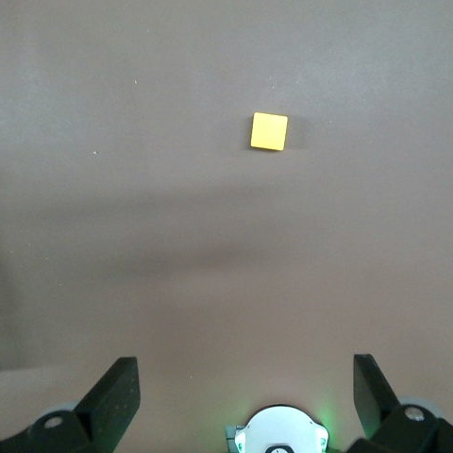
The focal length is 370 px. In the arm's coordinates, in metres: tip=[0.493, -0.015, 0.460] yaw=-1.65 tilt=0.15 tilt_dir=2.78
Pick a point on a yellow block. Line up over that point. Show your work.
Yellow block: pixel (269, 131)
Going straight down, the gripper lands at: (271, 193)
Gap right in the image ≈ -0.001 m
Gap up in the image ≈ 0.100 m
Image right, in the arm's axes = (cos(yaw), sin(yaw)) = (cos(-1.65), sin(-1.65)) = (-0.079, -0.997)
Image up, in the arm's axes = (-sin(yaw), cos(yaw)) = (0.997, -0.079)
Move = gap right × image right + gap up × image up = -0.001 × (-0.079, -0.997) + 0.100 × (0.997, -0.079) = (0.100, -0.007) m
Target = tip + move = (0.493, -0.015) + (0.100, -0.007) = (0.593, -0.022) m
Distance to move = √(0.100² + (-0.007)²) = 0.100 m
Already lined up (within 0.02 m)? 0.100 ≥ 0.02, so no
